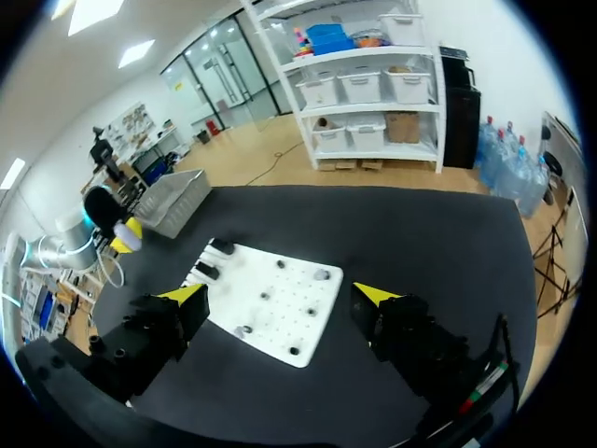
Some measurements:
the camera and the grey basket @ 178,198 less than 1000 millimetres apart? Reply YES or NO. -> YES
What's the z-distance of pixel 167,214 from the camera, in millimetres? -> 476 millimetres
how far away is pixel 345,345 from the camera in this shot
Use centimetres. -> 20.9 centimetres
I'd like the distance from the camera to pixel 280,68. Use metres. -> 1.162 metres
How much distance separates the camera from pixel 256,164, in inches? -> 92.0 inches
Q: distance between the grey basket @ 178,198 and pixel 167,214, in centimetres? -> 5.7 centimetres
